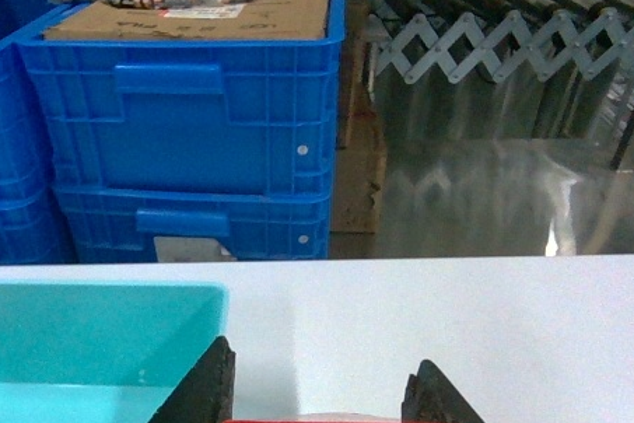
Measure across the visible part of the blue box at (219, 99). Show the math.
Physical size ≈ 29.9 cm
Endpoints: (47, 123), (336, 83)
Size in the image = √((336 - 47)² + (123 - 83)²) = 292 px
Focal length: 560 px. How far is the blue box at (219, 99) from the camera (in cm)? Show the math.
Distance from the camera = focal length · physical size / size in the image = 560 · 29.9 / 292 = 57.3 cm
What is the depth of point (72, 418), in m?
0.420
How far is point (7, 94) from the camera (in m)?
0.583
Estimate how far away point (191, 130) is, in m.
0.570
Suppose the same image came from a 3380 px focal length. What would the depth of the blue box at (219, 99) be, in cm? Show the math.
Distance from the camera = focal length · physical size / size in the image = 3380 · 29.9 / 292 = 346.1 cm
